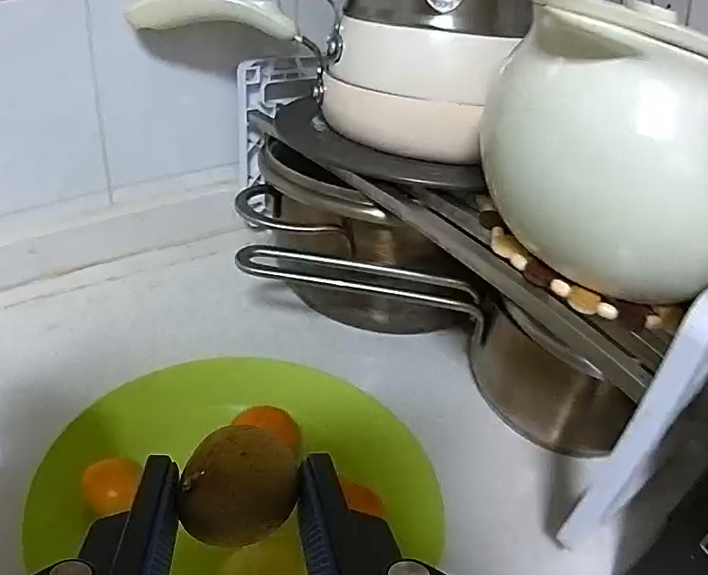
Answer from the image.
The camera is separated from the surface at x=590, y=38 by 7.7 in.
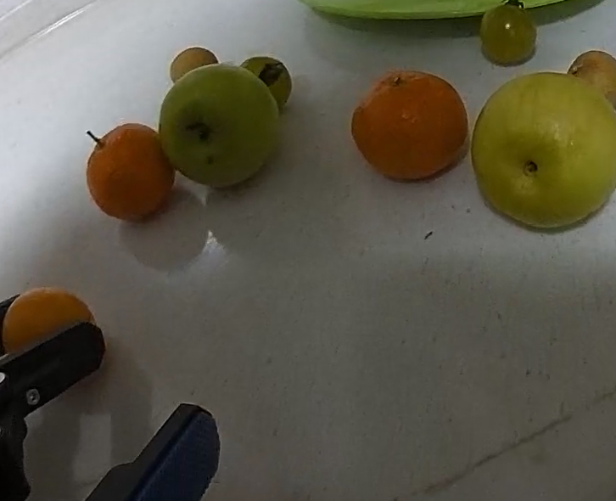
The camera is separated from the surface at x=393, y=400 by 5.6 in.
